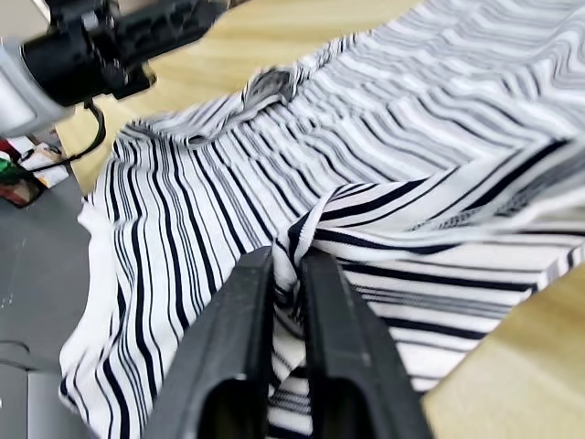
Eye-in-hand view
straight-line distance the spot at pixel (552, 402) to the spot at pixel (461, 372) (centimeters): 2.2
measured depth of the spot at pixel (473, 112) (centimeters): 15.8
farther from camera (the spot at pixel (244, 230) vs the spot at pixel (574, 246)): spot at pixel (244, 230)
